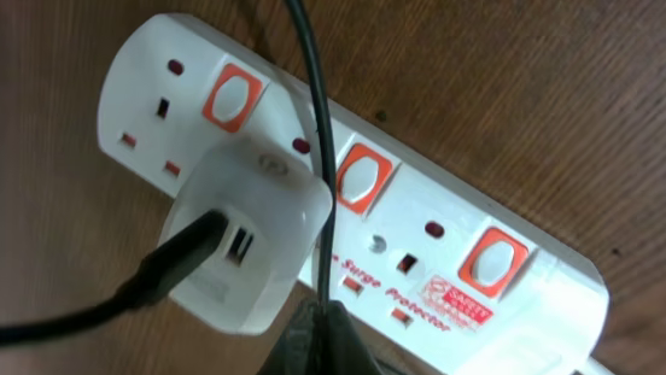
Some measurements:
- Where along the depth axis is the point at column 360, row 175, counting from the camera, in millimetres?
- approximately 138 mm
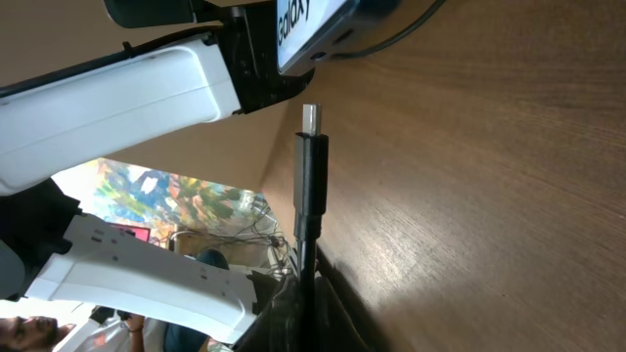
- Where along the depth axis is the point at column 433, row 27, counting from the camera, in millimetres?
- approximately 425 mm
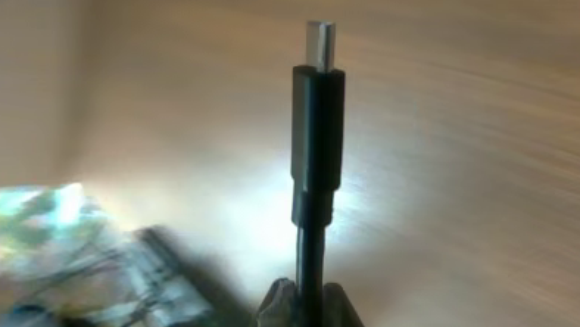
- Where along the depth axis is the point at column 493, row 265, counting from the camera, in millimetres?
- approximately 258 mm
